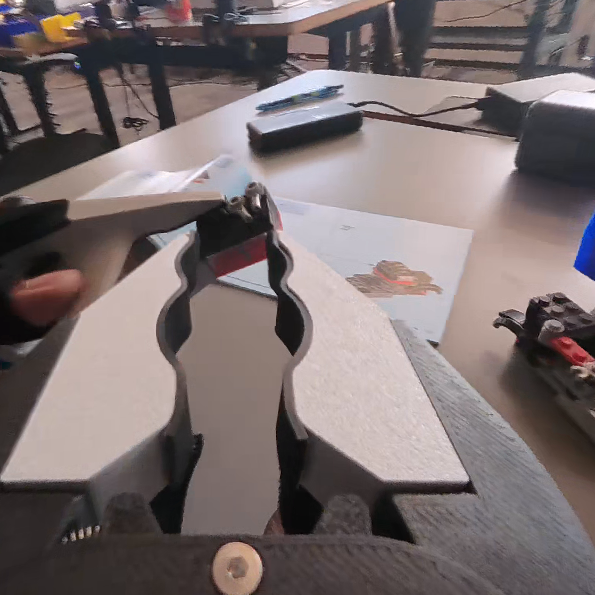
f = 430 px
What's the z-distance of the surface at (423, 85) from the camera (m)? About 0.636 m
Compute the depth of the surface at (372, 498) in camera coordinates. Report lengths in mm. About 68 mm
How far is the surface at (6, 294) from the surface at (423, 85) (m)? About 0.649 m
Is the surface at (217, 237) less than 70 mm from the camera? Nope
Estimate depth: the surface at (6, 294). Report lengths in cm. About 13.7 cm
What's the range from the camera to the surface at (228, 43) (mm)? About 1220 mm
